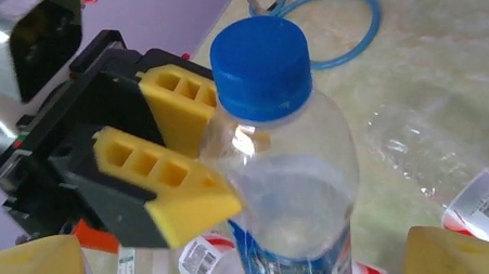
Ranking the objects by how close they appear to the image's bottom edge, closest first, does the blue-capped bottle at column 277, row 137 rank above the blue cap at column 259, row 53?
yes
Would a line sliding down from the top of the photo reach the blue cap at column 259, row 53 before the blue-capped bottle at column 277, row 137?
yes
